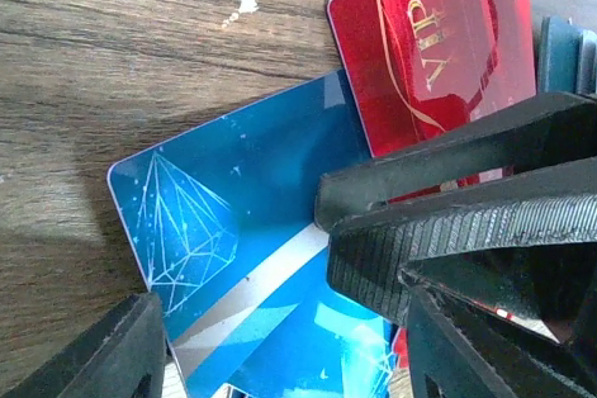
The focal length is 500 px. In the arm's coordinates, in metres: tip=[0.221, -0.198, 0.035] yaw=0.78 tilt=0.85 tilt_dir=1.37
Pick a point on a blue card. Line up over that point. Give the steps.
Blue card: pixel (216, 202)
Going straight down, the gripper lands at: (215, 293)
Error right in the picture ≈ 0.001 m
Error up in the picture ≈ 0.021 m
Picture right, in the arm's axes = (cos(yaw), sin(yaw)) = (cos(0.78), sin(0.78)) = (0.711, 0.703)
Picture up, in the arm's axes = (-sin(yaw), cos(yaw)) = (-0.703, 0.711)
Move = error right * picture right + error up * picture up = 0.001 * (0.711, 0.703) + 0.021 * (-0.703, 0.711) = (-0.014, 0.016) m
Goal = tip + move = (0.221, -0.198) + (-0.014, 0.016) = (0.207, -0.182) m
Distance to move = sqrt((-0.014)^2 + 0.016^2) = 0.021 m
Lined up already (within 0.02 m)? 0.021 >= 0.02, so no
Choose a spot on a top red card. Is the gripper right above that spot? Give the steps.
Top red card: pixel (412, 28)
Going straight down, the gripper lands at: (215, 293)
Error right in the picture ≈ 0.070 m
Error up in the picture ≈ 0.068 m
Picture right, in the arm's axes = (cos(yaw), sin(yaw)) = (cos(0.78), sin(0.78)) = (0.711, 0.703)
Picture up, in the arm's axes = (-sin(yaw), cos(yaw)) = (-0.703, 0.711)
Move = error right * picture right + error up * picture up = 0.070 * (0.711, 0.703) + 0.068 * (-0.703, 0.711) = (0.002, 0.098) m
Goal = tip + move = (0.221, -0.198) + (0.002, 0.098) = (0.223, -0.100) m
Distance to move = sqrt(0.002^2 + 0.098^2) = 0.098 m
Lined up (within 0.02 m)? 0.098 >= 0.02, so no
